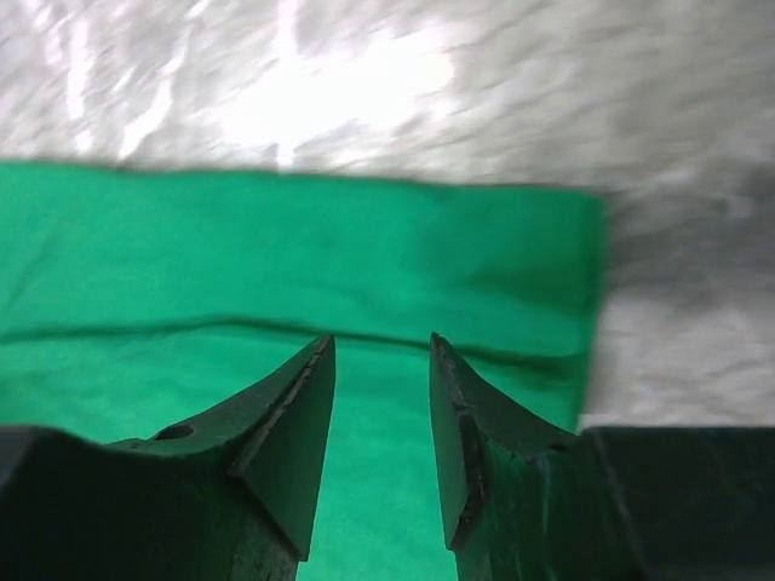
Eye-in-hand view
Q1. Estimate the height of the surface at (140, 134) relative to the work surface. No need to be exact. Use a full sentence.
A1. Measured up from the work surface, the surface at (140, 134) is at 0 mm.

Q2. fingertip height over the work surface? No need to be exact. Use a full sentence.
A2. The tool tip's height over the work surface is 45 mm.

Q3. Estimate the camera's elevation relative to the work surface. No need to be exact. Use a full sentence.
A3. The lens's height over the work surface is 166 mm.

